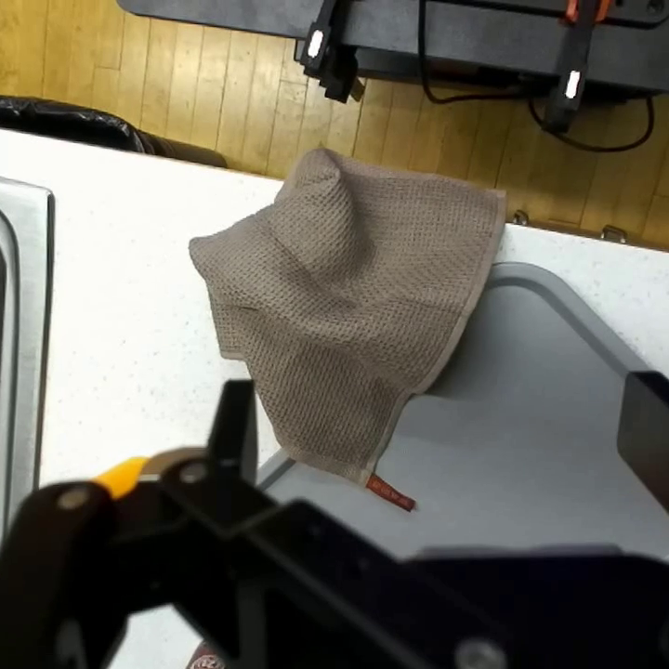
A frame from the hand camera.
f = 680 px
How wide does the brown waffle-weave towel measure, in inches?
Probably around 8.5 inches.
